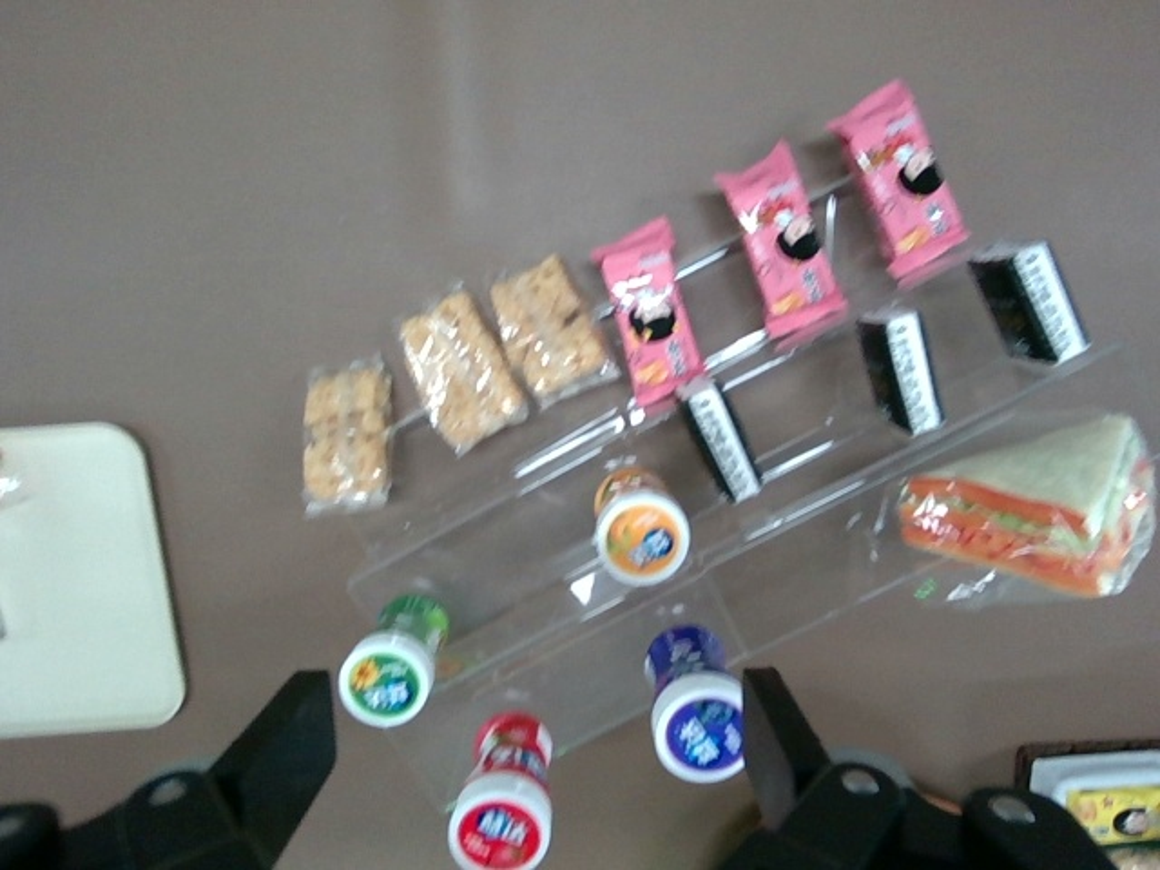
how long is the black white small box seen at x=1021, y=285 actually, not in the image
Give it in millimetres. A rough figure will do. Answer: 81 mm
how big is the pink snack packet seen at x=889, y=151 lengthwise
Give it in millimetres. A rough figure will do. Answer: 121 mm
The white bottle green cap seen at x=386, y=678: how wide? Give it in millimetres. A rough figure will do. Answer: 55 mm
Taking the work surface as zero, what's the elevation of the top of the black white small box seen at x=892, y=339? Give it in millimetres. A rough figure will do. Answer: 143 mm
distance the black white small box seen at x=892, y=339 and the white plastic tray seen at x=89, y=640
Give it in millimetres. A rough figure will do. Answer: 680 mm
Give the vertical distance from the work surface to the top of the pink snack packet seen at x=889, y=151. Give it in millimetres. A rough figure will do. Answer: 61 mm
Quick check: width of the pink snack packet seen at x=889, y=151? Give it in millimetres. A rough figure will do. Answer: 52 mm
